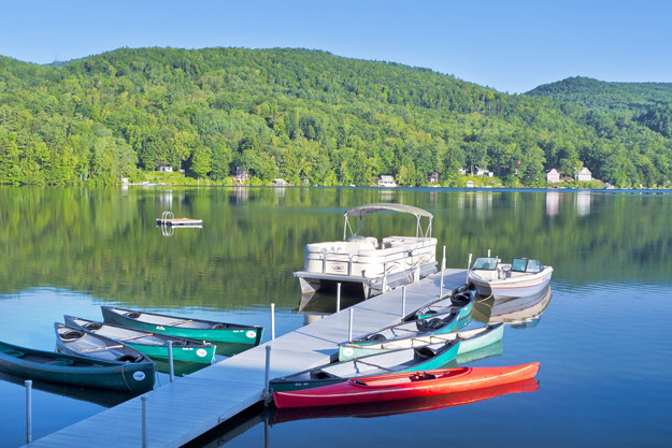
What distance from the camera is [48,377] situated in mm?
15242

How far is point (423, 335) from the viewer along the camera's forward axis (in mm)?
17867

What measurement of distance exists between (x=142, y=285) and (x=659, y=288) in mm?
23217

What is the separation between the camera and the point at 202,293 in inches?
1105

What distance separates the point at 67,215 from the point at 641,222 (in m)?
56.3

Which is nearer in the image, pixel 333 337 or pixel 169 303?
pixel 333 337

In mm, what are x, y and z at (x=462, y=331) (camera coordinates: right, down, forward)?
(3584, 3046, 19432)

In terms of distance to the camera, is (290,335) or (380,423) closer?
(380,423)

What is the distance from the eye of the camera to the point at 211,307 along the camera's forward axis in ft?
83.2

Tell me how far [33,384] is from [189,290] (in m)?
13.4

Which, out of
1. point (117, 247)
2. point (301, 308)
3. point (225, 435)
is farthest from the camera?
point (117, 247)

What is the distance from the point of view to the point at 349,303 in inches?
1065

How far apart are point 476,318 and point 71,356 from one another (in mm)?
14967

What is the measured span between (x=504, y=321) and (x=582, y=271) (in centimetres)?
1398

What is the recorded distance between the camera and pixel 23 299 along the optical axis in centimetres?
2588

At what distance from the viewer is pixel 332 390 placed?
14.0 m

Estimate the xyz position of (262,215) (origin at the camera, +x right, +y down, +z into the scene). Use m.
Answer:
(-7.61, -0.88, 70.85)

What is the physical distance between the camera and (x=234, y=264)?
36167mm

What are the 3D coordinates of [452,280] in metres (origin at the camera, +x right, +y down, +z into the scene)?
(5.12, 2.52, 30.37)

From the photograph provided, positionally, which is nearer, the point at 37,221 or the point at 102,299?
the point at 102,299

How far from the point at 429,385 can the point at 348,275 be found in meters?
12.6

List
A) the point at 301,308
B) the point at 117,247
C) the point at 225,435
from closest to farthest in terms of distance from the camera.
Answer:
1. the point at 225,435
2. the point at 301,308
3. the point at 117,247

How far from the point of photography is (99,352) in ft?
53.3
